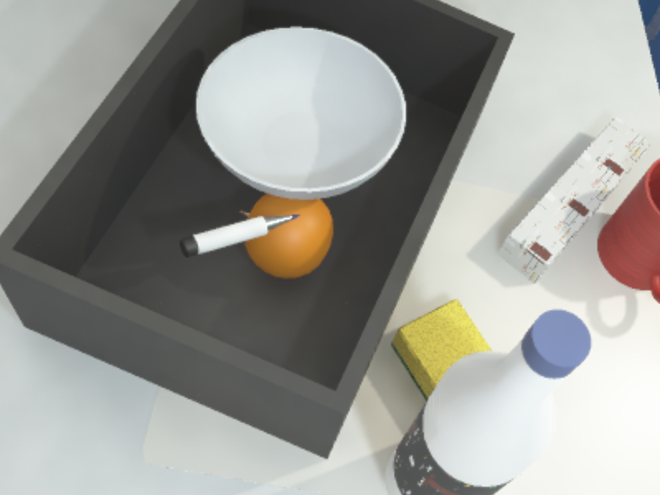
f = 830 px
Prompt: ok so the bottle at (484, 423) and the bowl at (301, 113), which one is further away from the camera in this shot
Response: The bowl

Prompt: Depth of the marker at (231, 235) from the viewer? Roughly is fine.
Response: 64 centimetres

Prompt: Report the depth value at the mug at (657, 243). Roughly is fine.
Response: 69 centimetres

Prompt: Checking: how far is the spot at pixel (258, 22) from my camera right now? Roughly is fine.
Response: 84 centimetres

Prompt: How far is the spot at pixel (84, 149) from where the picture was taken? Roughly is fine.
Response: 63 centimetres

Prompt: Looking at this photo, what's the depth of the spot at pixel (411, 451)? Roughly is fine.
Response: 55 centimetres

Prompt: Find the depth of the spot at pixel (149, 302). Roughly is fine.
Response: 70 centimetres

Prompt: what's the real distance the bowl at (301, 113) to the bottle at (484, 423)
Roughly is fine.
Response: 37 centimetres

